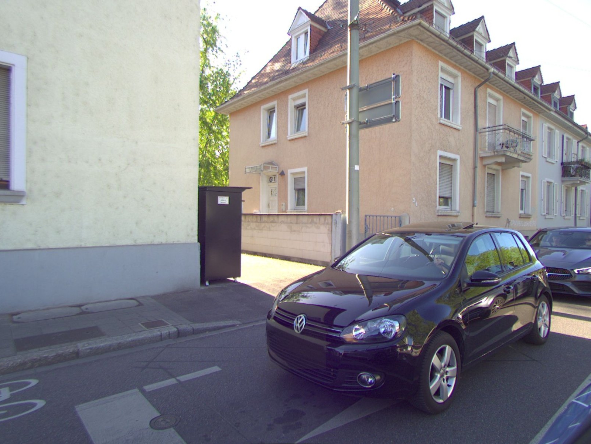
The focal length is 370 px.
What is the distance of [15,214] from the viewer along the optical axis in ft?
17.4

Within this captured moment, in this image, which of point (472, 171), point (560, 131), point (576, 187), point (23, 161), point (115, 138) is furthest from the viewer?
point (576, 187)

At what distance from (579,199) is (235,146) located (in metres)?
24.0

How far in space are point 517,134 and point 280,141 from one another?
1021 cm

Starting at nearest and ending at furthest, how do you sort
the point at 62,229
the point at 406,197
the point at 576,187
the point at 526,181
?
the point at 62,229 < the point at 406,197 < the point at 526,181 < the point at 576,187

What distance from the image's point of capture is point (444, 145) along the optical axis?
44.3 feet

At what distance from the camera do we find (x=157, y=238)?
6.69 meters

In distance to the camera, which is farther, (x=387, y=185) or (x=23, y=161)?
(x=387, y=185)

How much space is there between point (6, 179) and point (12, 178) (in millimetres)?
132

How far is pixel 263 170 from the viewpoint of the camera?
725 inches

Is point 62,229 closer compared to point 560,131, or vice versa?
point 62,229

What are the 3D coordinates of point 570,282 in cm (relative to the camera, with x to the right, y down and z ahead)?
(530, 112, 716)

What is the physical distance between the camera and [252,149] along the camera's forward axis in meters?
19.2

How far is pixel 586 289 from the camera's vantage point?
708cm

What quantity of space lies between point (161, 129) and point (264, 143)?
11775 millimetres

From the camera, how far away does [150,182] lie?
6617 millimetres

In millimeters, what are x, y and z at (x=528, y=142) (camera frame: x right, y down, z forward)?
(10344, -3384, 16401)

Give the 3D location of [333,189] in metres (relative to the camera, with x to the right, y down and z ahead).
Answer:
(1.54, -1.25, 14.79)

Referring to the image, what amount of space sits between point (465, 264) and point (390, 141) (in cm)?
921

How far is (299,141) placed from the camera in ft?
53.7

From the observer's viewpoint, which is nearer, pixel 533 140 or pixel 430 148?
pixel 430 148

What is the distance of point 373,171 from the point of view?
13355 mm

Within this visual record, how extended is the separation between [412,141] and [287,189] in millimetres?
6568
